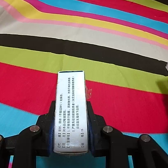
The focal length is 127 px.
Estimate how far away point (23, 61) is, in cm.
19.2
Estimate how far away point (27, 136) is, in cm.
6.8
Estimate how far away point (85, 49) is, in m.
0.22
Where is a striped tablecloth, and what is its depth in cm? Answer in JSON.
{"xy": [51, 31], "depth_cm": 25.7}
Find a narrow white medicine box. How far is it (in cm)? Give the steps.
Position in the image: (71, 110)
Opposite edges: (54, 112), (87, 112)
Apparent span = 87 − 54 = 33 px
True span ≈ 2.5 cm
Distance = focal length × true span / apparent span = 127 × 2.5 / 33 = 9.6 cm
